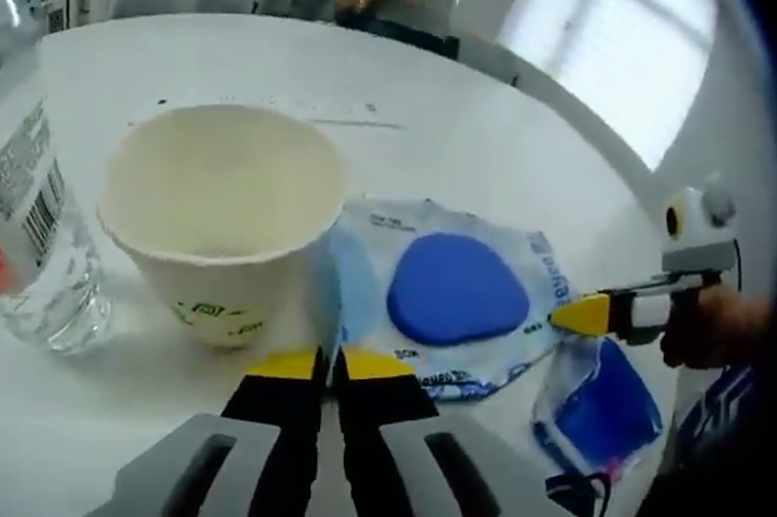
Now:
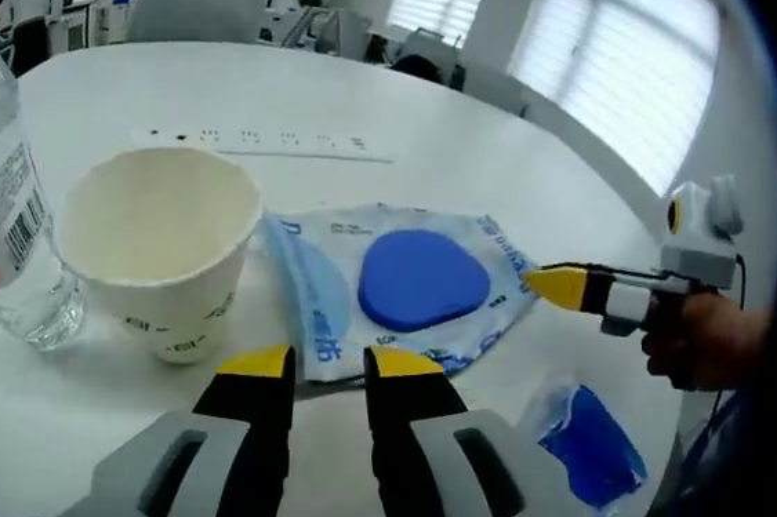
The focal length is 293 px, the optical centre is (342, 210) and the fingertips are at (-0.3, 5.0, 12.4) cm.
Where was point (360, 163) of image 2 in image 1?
[375, 129]
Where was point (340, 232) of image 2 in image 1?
[379, 225]
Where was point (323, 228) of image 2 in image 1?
[362, 218]
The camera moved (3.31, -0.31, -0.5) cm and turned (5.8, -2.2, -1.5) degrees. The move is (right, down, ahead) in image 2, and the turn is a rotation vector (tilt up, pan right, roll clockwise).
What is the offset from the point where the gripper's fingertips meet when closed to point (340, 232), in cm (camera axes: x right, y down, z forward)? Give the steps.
Same point in image 1: (379, 225)
Lens distortion: small
Corrected for the turn = (379, 225) rotated by (-5.8, 2.2, 1.5) degrees = (390, 256)
Parallax in x = 390 - 340 = 50 px
Pixels from centre = 390 - 342 = 48 px
Depth = (focal length * move right - pixels from centre * move ahead) / parallax = (293 * 3.31 - 48 * (-0.5)) / 50 = (969.83 - (-24)) / 50 = 993.83 / 50 = 19.9 cm
Right of the camera = (x - centre x) * depth / focal length = (340 - 342) * 19.9 / 293 = -0.1 cm
Down from the camera = (y - centre y) * depth / focal length = (232 - 210) * 19.9 / 293 = 1.5 cm
Offset = (right, down, depth) - fingertips = (-0.1, 1.5, 19.9) - (-0.3, 5.0, 12.4) = (0.2, -3.5, 7.5) cm
If I closed now, would that point be between the fingertips? no
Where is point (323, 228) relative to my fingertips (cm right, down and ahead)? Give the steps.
Same point in image 1: (362, 218)
Lens distortion: small
Corrected for the turn = (362, 218) rotated by (-5.8, 2.2, 1.5) degrees = (373, 249)
Parallax in x = 373 - 323 = 50 px
Pixels from centre = 373 - 342 = 31 px
Depth = (focal length * move right - pixels from centre * move ahead) / parallax = (293 * 3.31 - 31 * (-0.5)) / 50 = (969.83 - (-15.5)) / 50 = 985.33 / 50 = 19.7 cm
Right of the camera = (x - centre x) * depth / focal length = (323 - 342) * 19.7 / 293 = -1.3 cm
Down from the camera = (y - centre y) * depth / focal length = (228 - 210) * 19.7 / 293 = 1.2 cm
Offset = (right, down, depth) - fingertips = (-1.3, 1.2, 19.7) - (-0.3, 5.0, 12.4) = (-1.0, -3.8, 7.3) cm
If I closed now, would that point be between the fingertips? no
